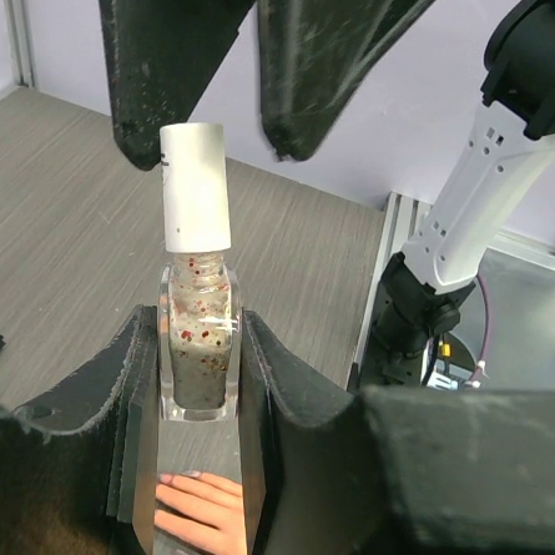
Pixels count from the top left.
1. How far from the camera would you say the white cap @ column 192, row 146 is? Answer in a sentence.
The depth of the white cap @ column 192, row 146 is 11.0 cm.
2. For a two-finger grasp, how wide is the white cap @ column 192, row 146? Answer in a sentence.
Measured across, the white cap @ column 192, row 146 comes to 1.4 cm.
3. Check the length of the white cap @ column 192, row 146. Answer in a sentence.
In the real world, the longest dimension of the white cap @ column 192, row 146 is about 2.9 cm.
